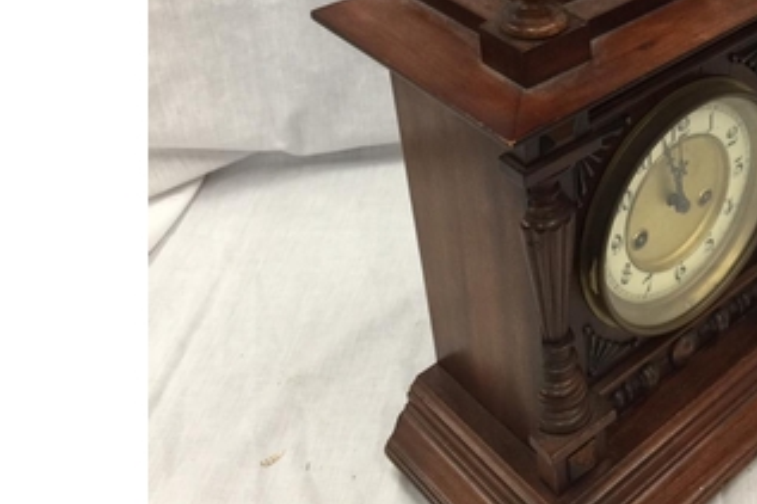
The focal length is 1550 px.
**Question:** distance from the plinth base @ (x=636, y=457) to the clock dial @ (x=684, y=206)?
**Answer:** Roughly 5.0 inches.

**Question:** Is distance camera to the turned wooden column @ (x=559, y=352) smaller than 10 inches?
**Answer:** No.

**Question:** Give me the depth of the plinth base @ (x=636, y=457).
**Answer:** Roughly 29.0 inches.

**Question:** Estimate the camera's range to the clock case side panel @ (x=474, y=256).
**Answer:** Roughly 27.5 inches.

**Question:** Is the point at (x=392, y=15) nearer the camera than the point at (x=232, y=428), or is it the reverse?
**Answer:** The point at (x=392, y=15).

